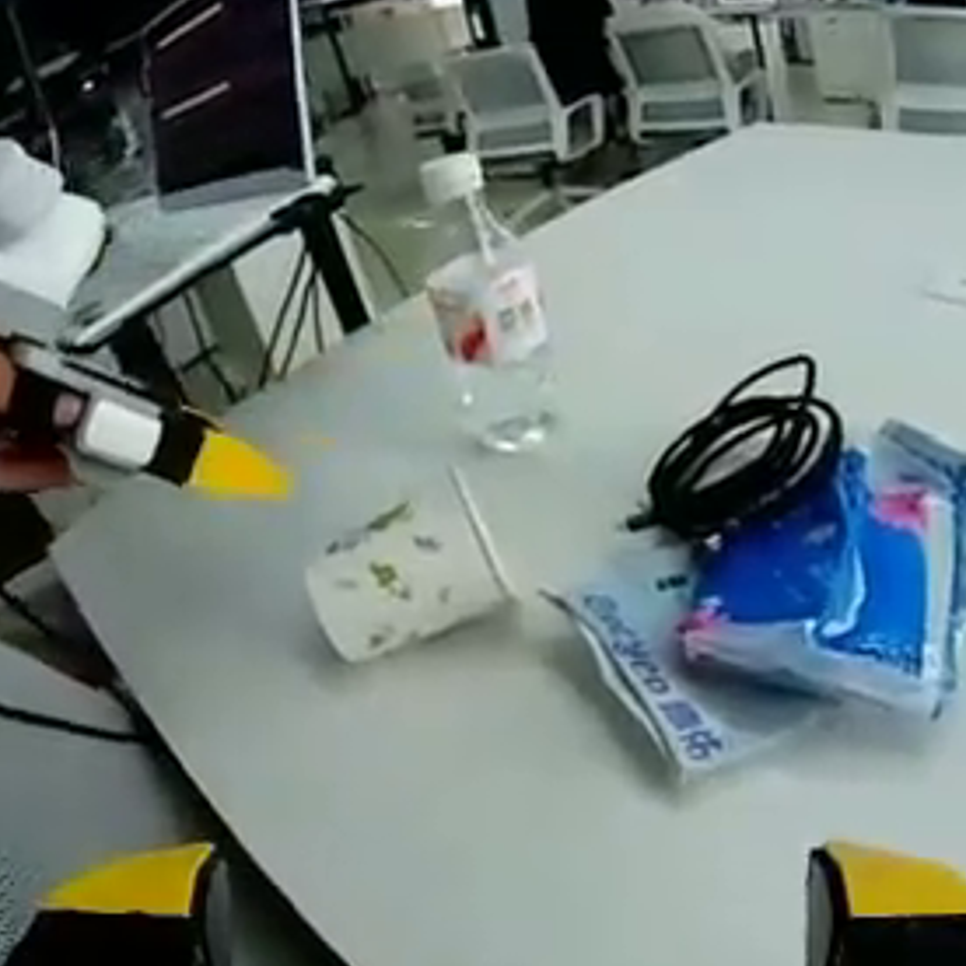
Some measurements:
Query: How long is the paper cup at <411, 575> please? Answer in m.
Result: 0.082
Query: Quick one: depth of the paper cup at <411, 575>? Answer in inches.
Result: 11.9
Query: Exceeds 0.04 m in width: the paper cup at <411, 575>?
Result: Yep
